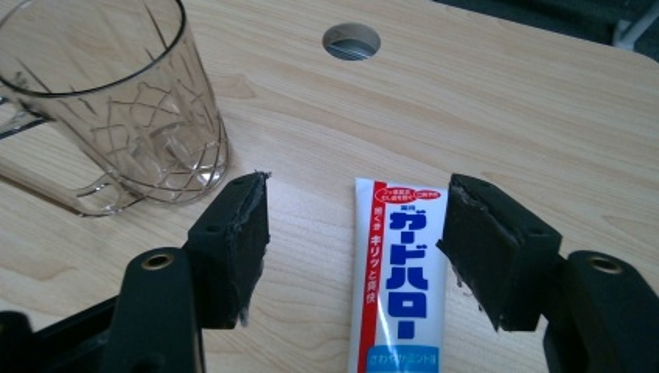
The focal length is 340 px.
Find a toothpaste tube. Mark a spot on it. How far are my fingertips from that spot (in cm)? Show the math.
Where the fingertips would meet: pixel (355, 206), depth ~ 11.2 cm
Toothpaste tube: pixel (401, 210), depth ~ 18.8 cm
Ahead = object depth - fingertip depth = 18.8 - 11.2 = 7.6 cm
Right of the fingertips ~ 3.2 cm
Down from the fingertips ~ 0.7 cm
Total distance = sqrt(ahead**2 + right**2 + down**2) = sqrt(7.6**2 + 3.2**2 + 0.7**2) = 8.3 cm
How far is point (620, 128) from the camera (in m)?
0.242
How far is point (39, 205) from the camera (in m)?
0.211
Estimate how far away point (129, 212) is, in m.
0.209
